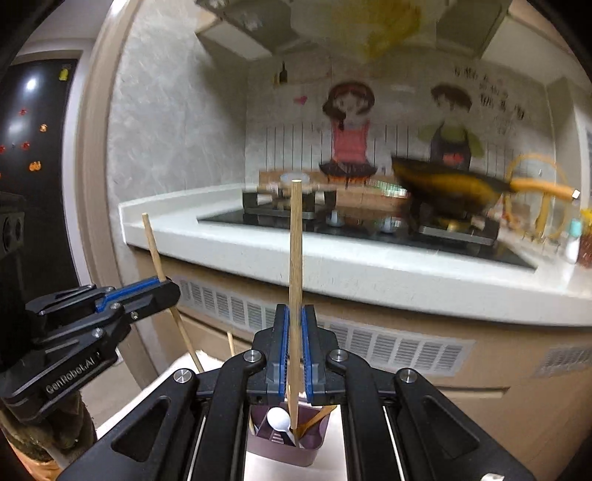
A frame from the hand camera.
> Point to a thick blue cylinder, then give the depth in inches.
I can't answer that: there isn't a thick blue cylinder in the photo.
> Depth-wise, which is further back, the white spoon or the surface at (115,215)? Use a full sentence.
In terms of distance to the camera, between the white spoon and the surface at (115,215) the larger belongs to the surface at (115,215).
